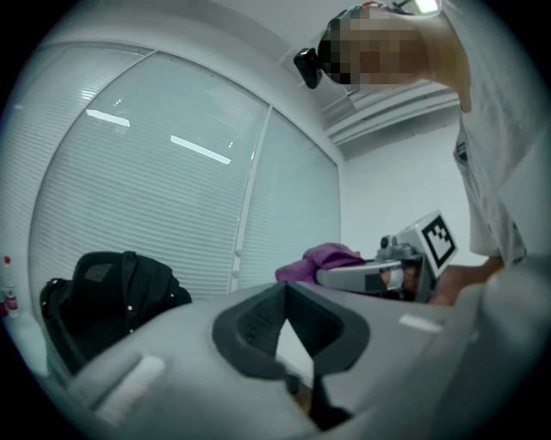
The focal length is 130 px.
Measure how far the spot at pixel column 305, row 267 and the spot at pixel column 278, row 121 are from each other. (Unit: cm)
123.8
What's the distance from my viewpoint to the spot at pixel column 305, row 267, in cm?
15.7
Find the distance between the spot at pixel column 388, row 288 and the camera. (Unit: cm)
11.1
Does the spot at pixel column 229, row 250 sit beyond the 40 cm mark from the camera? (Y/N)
Y
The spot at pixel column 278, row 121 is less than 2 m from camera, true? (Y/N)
Y
